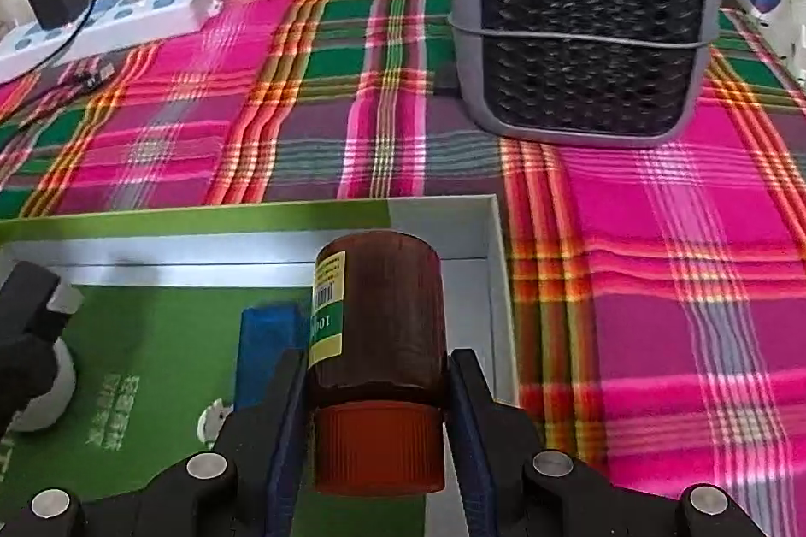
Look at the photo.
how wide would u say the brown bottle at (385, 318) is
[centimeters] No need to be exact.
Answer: 3
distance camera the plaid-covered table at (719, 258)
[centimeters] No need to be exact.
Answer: 19
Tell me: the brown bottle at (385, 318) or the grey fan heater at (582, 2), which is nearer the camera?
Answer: brown bottle
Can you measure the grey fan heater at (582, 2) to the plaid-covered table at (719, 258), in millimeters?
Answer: 119
